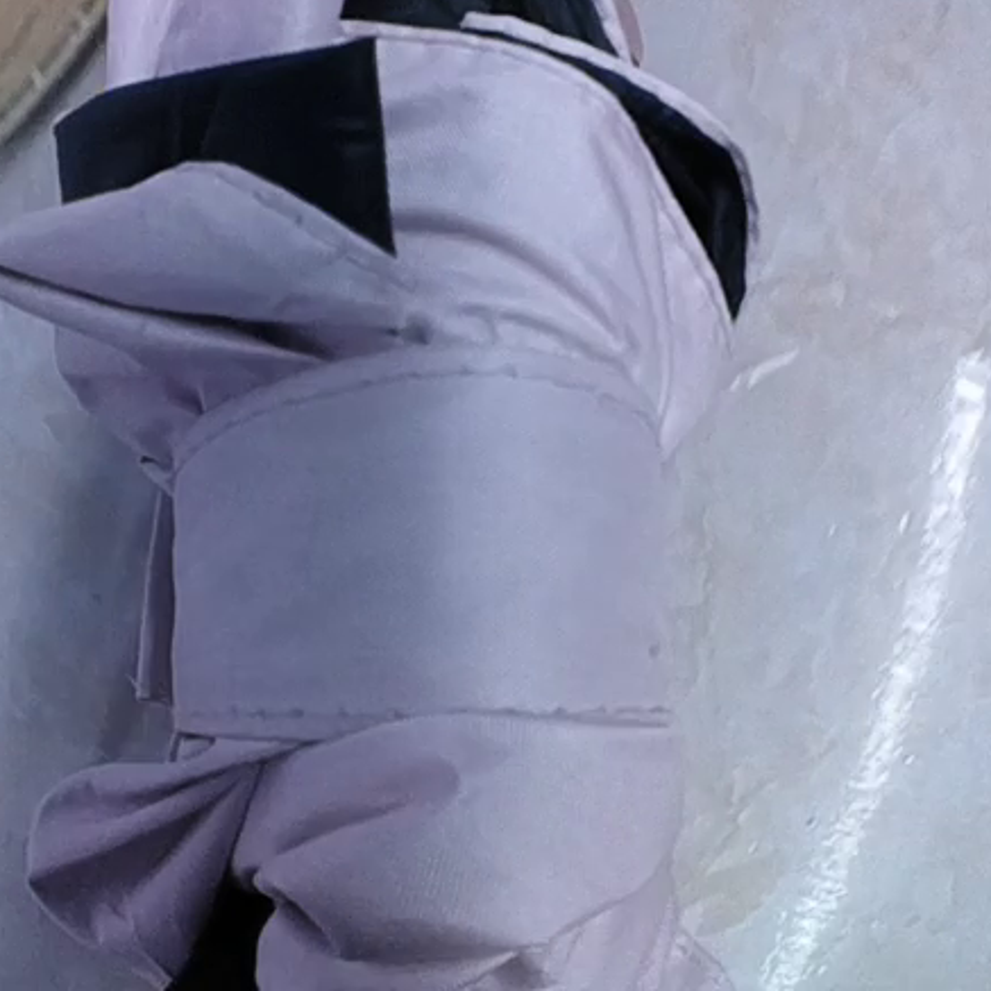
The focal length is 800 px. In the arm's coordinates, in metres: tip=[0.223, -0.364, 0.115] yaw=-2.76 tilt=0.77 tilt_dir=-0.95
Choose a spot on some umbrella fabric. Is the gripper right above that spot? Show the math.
Umbrella fabric: pixel (379, 277)
Going straight down, the gripper lands at: (527, 760)
Gap right in the picture: about 0.000 m
Gap up in the picture: about 0.068 m
Picture right, in the arm's axes = (cos(yaw), sin(yaw)) = (cos(-2.76), sin(-2.76)) = (-0.928, -0.372)
Picture up, in the arm's axes = (-sin(yaw), cos(yaw)) = (0.372, -0.928)
Move = gap right * picture right + gap up * picture up = 0.000 * (-0.928, -0.372) + 0.068 * (0.372, -0.928) = (0.025, -0.063) m
New position = tip + move = (0.223, -0.364) + (0.025, -0.063) = (0.248, -0.427) m
Distance to move = sqrt(0.025^2 + (-0.063)^2) = 0.068 m
Lined up (within 0.02 m)? 0.068 >= 0.02, so no
